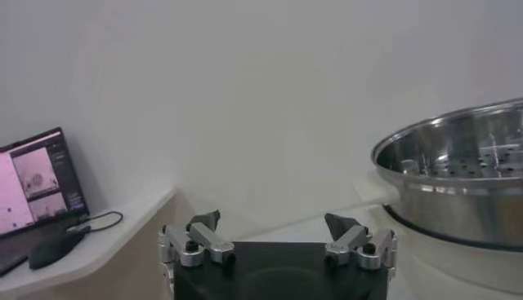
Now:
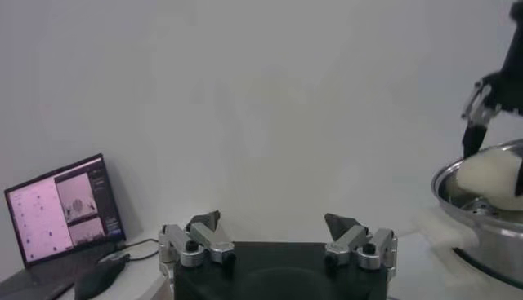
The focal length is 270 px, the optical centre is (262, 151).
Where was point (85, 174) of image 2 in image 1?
[44, 149]
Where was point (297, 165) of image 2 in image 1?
[259, 138]
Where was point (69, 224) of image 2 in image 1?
[28, 200]
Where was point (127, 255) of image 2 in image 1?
[88, 227]
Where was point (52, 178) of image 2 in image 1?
[8, 153]
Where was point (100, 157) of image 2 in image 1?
[59, 131]
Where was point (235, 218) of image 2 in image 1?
[200, 192]
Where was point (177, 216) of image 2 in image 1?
[142, 191]
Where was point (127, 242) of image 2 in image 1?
[90, 216]
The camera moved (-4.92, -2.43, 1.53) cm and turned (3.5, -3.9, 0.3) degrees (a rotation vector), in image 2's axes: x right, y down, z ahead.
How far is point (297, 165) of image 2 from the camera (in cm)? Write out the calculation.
In image 1: (259, 138)
Lens distortion: small
With the camera's turn undone = (259, 138) rotated by (-3.5, 3.9, -0.3) degrees = (277, 154)
Disparity in x = 277 − 297 = -20 px
Pixels from centre = 277 − 262 = 15 px
Depth = (focal length × move right − pixels from centre × move ahead) ÷ disparity = (270 × (-4.92) − 15 × 1.53) ÷ (-20) = (-1328.4 − 22.95) ÷ (-20) = -1351.35 ÷ (-20) = 67.6 cm
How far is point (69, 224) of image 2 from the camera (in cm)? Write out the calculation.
In image 1: (28, 200)
Lens distortion: small
With the camera's turn undone = (28, 200) rotated by (-3.5, 3.9, -0.3) degrees = (56, 215)
Disparity in x = 56 − 69 = -13 px
Pixels from centre = 56 − 262 = -206 px
Depth = (focal length × move right − pixels from centre × move ahead) ÷ disparity = (270 × (-4.92) − (-206) × 1.53) ÷ (-13) = (-1328.4 − (-315.18)) ÷ (-13) = -1013.22 ÷ (-13) = 77.9 cm
